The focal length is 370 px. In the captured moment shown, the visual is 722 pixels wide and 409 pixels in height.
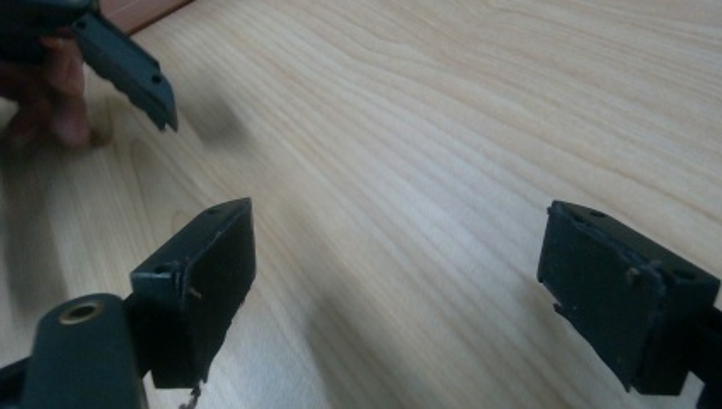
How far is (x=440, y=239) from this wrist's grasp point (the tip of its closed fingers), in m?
0.02

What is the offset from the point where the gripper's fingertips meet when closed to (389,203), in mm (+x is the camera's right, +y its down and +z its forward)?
(1, -7, 21)

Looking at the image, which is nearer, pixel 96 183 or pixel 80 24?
pixel 80 24

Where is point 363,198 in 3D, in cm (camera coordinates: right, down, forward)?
(0.1, -0.2, 13.6)

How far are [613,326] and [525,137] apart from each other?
0.09m

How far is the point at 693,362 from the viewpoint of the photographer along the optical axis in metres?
0.06

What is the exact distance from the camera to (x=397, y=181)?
138 millimetres

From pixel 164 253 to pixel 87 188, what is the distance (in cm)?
14.0

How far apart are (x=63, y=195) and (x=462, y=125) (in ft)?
0.59

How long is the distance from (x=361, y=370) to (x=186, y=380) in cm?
5.3

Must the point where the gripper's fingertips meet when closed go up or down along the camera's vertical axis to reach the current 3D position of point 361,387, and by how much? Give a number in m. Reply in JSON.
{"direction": "down", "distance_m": 0.044}

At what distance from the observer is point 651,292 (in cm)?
6.0

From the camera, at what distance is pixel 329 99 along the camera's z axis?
0.557 ft

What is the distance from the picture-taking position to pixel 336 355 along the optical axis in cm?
10.8

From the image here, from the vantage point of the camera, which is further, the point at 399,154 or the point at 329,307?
the point at 399,154

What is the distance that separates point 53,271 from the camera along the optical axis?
0.14 m

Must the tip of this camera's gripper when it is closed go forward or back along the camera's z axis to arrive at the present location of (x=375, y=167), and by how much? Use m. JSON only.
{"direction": "forward", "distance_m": 0.031}

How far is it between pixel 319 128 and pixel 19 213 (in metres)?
0.14

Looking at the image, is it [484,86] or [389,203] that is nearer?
[389,203]

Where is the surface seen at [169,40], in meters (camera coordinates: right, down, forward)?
(-0.118, -0.102, 0.228)

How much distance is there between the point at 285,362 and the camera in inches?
4.32

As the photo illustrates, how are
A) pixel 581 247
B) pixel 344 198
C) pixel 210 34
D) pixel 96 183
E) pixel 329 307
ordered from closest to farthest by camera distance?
pixel 581 247 → pixel 329 307 → pixel 344 198 → pixel 96 183 → pixel 210 34

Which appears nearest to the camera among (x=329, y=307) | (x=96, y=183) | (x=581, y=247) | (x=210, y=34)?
(x=581, y=247)

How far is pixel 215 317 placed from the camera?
7.0 cm

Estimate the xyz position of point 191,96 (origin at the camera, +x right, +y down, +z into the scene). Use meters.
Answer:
(-0.088, -0.056, 0.191)

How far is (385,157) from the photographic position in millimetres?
145
